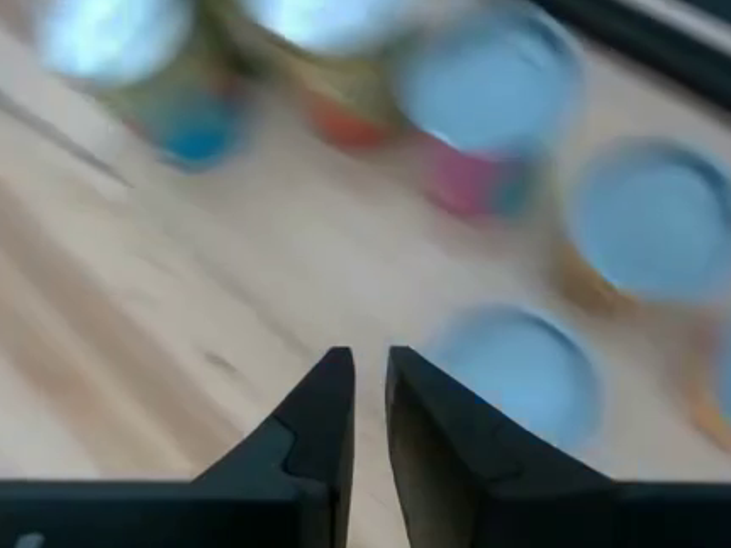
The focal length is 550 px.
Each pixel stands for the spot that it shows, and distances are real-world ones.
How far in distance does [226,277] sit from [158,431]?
0.343 feet

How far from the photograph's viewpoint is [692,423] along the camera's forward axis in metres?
0.291

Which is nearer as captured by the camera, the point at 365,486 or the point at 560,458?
the point at 560,458

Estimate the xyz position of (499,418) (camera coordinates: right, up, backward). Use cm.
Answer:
(1.8, -2.0, -7.6)

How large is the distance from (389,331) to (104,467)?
198 mm

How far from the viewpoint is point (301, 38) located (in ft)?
0.726

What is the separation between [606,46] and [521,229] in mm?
124

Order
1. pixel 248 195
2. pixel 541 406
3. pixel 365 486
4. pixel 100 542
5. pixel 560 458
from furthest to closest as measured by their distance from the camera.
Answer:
1. pixel 248 195
2. pixel 365 486
3. pixel 541 406
4. pixel 560 458
5. pixel 100 542

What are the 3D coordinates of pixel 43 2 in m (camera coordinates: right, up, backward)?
(-0.255, 0.215, -0.416)

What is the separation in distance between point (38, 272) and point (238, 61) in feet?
0.656

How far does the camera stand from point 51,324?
14.06 inches

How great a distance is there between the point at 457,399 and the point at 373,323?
244mm

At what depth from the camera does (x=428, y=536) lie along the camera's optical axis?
82mm

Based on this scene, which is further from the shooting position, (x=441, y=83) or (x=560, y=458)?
(x=441, y=83)

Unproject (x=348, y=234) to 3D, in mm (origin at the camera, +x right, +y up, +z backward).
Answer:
(-11, 24, -341)

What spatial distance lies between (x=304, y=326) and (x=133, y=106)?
0.508 feet

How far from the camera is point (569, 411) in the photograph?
217 mm

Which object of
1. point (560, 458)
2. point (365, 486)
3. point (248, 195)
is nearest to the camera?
point (560, 458)

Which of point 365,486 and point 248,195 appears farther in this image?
point 248,195

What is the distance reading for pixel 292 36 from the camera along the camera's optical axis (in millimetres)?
220

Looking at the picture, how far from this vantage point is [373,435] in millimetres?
316

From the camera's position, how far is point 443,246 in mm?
331

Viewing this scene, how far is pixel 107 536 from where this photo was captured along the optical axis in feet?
0.110
